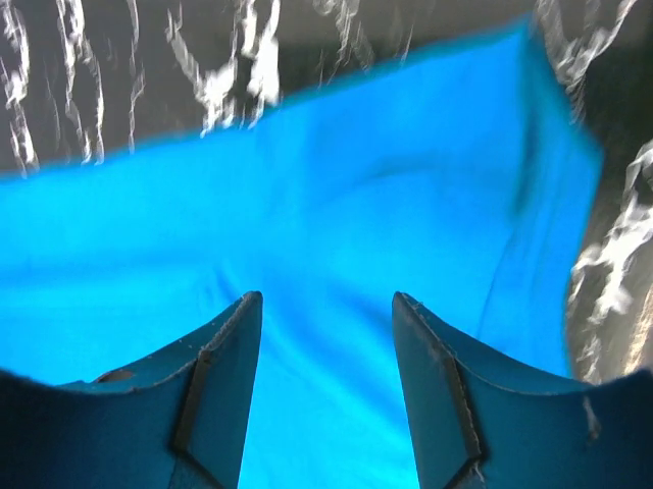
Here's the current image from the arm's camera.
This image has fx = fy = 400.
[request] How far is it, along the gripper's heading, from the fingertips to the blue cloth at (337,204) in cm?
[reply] 7.6
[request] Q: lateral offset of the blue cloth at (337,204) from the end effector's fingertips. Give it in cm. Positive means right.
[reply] 0.6
